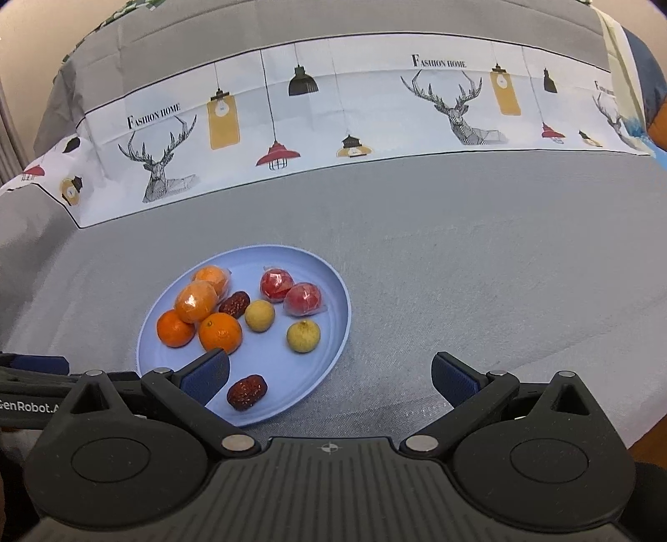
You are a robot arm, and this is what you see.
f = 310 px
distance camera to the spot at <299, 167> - 504 mm
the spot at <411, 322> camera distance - 262 mm
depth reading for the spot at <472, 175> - 434 mm
